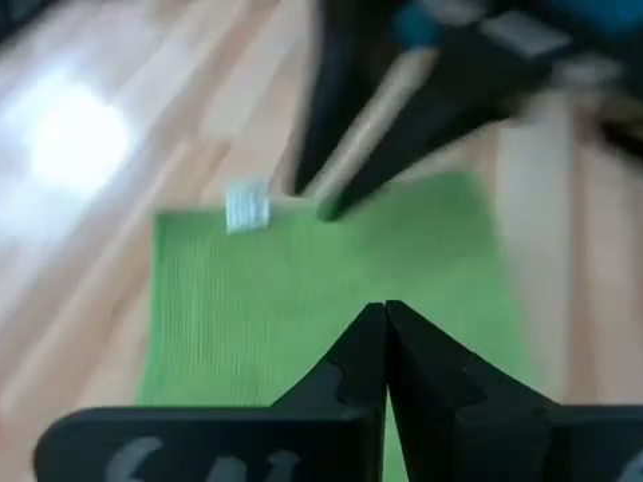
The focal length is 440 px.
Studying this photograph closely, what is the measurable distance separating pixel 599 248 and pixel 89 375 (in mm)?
252

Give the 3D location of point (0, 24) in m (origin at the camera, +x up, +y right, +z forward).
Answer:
(0.267, -0.396, 0.554)

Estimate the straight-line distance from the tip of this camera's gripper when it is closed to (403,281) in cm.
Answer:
10.0

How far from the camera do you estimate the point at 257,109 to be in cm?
33.0

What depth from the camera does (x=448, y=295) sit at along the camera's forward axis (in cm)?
19.6

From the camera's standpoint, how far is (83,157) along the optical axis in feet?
1.140

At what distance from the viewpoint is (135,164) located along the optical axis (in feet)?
1.060

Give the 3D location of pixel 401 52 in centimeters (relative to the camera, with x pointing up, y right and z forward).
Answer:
(6.8, 2.9, 15.7)

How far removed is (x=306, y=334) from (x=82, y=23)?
1.780 feet

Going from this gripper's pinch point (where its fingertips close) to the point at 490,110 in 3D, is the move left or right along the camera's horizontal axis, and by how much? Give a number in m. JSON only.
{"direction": "right", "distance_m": 0.040}

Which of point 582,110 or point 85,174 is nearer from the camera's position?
point 582,110

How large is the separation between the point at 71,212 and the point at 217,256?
0.437 feet

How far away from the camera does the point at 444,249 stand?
21.1 cm

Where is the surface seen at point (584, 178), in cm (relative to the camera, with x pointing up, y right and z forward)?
(3.2, 13.6, 21.6)

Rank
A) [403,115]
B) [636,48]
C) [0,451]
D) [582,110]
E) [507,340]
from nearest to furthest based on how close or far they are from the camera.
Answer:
1. [636,48]
2. [403,115]
3. [507,340]
4. [0,451]
5. [582,110]

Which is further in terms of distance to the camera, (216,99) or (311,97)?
(216,99)

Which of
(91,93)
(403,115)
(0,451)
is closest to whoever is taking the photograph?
(403,115)

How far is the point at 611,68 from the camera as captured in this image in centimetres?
11.4

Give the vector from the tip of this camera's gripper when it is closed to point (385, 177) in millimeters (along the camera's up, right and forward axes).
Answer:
(41, 6, 34)

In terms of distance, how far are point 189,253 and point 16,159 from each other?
0.227 meters

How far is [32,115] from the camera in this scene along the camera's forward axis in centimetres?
41.6

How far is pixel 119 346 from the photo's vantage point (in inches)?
8.87

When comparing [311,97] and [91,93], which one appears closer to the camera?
[311,97]

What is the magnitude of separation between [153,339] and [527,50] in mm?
203

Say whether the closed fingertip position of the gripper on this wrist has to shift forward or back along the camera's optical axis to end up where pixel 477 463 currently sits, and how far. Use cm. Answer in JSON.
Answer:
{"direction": "back", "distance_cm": 5.9}

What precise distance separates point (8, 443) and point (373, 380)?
0.727 feet

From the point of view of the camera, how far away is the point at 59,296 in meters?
0.258
